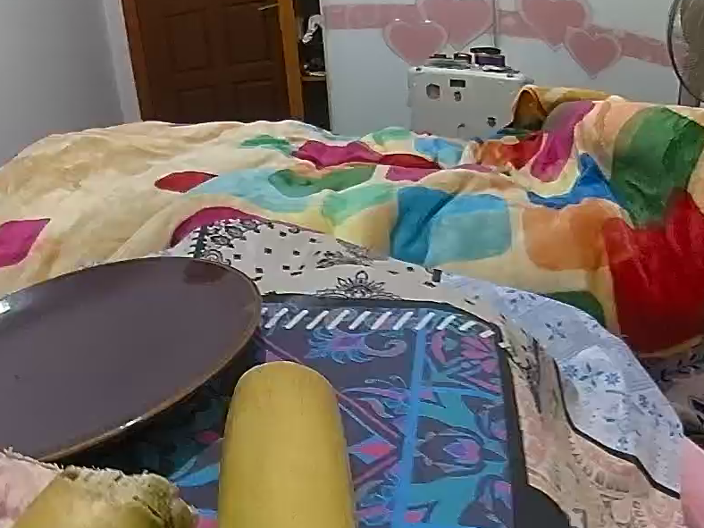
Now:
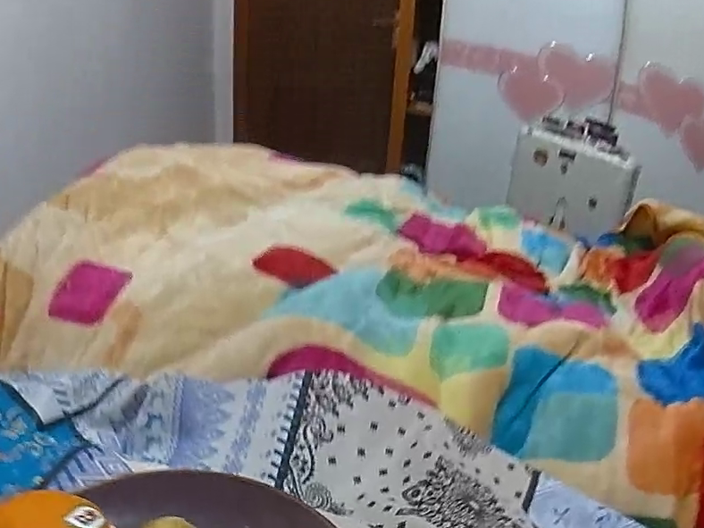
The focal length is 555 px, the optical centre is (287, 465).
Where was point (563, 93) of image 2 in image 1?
[446, 32]
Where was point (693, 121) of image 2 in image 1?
[577, 31]
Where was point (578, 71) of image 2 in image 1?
[456, 9]
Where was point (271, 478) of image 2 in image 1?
hidden
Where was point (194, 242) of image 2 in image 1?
[105, 187]
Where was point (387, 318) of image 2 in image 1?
[280, 195]
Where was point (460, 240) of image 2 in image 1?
[355, 153]
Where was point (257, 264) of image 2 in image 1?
[160, 185]
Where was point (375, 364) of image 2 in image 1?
[266, 215]
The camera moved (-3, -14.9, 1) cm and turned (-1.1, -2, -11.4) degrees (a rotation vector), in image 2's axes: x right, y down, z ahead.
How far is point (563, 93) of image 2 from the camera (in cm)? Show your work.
Same point in image 1: (446, 32)
Lens distortion: too large to triangulate
Depth by eye ~ 135.4 cm
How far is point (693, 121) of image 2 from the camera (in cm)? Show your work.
Same point in image 1: (577, 31)
Lens distortion: too large to triangulate
Depth by eye ~ 118.8 cm
